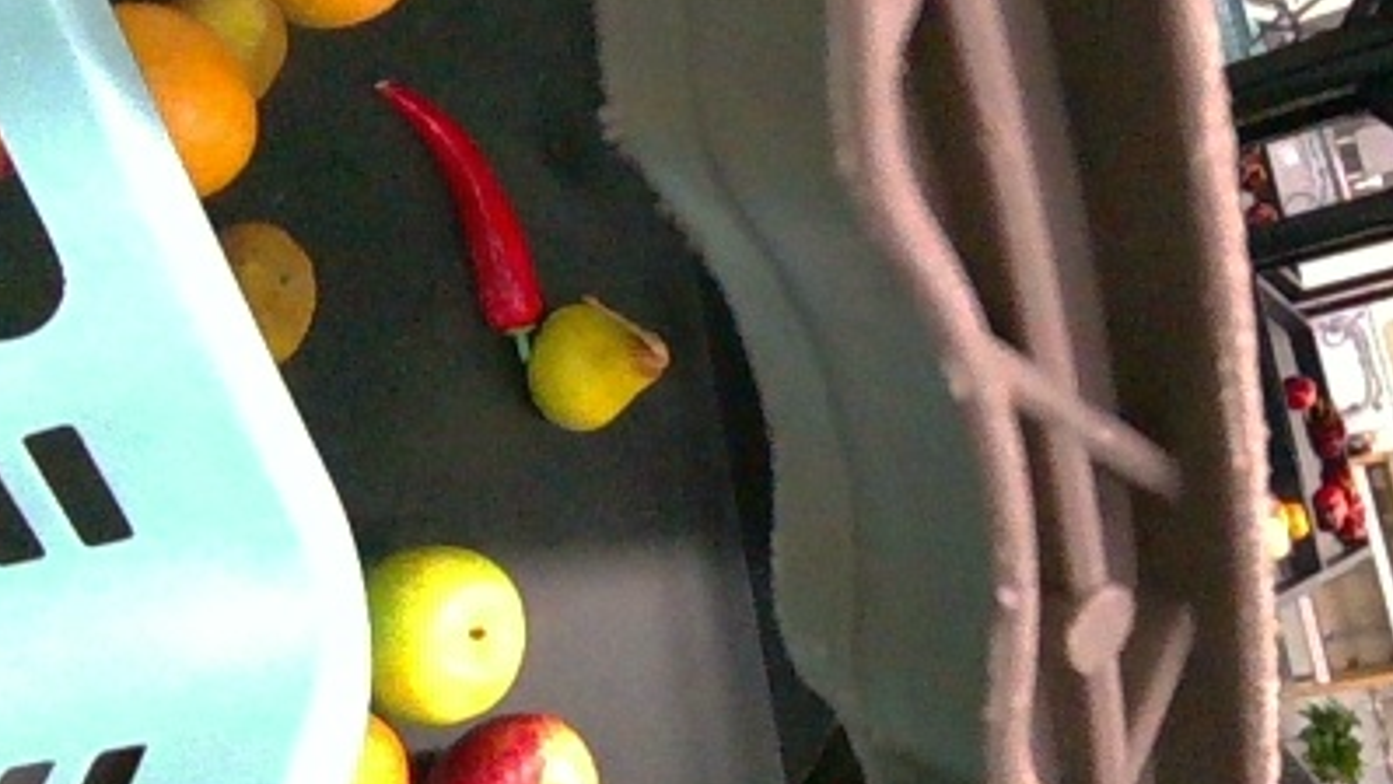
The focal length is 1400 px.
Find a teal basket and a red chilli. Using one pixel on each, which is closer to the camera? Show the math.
Teal basket: pixel (75, 621), depth ≈ 24.1 cm
Red chilli: pixel (512, 302), depth ≈ 75.3 cm
Compare the depths: 24.1 < 75.3
Closer to the camera: teal basket
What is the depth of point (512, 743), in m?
0.628
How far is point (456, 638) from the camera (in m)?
0.604
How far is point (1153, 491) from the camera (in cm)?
6.6
